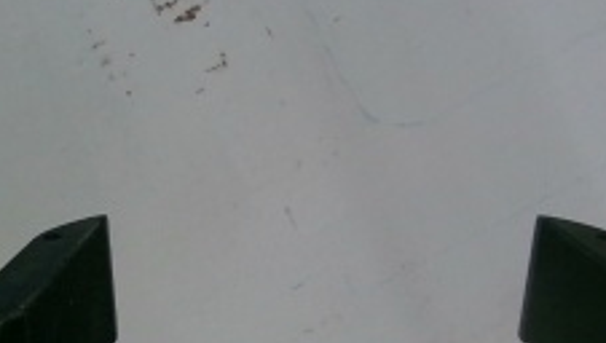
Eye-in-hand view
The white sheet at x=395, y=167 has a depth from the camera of 0.344 meters.
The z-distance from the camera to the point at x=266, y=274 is 0.339 meters.
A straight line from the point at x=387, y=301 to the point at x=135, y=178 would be 0.164 meters long.
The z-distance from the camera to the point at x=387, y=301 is 0.343 meters.
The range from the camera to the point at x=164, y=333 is 0.335 meters.
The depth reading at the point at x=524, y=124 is 0.349 meters.
